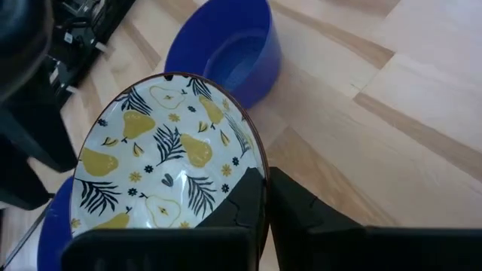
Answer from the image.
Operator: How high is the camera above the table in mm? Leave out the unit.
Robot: 179
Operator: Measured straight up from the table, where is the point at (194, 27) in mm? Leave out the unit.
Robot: 42
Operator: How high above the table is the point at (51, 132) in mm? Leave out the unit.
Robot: 126
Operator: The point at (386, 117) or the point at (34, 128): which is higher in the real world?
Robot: point at (34, 128)
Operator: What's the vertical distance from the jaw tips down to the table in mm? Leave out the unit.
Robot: 81
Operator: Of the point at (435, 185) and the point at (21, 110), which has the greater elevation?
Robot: point at (21, 110)
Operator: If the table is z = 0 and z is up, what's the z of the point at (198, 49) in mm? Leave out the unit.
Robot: 25
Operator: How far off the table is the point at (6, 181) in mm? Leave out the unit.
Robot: 134
